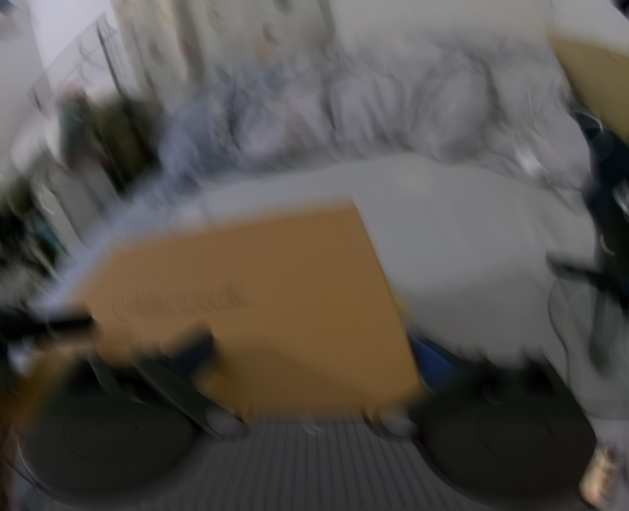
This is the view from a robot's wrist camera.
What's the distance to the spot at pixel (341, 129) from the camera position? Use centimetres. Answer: 81.2
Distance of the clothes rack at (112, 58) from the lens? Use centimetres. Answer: 108.6
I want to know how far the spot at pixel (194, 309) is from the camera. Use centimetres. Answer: 16.6
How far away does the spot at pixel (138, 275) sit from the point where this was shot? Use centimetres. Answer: 20.7
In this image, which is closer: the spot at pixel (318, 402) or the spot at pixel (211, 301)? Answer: spot at pixel (318, 402)
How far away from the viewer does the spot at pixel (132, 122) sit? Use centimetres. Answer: 131.7
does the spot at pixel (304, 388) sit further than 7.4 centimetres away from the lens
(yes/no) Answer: yes
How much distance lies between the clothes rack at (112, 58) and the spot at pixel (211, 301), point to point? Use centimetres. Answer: 187.9
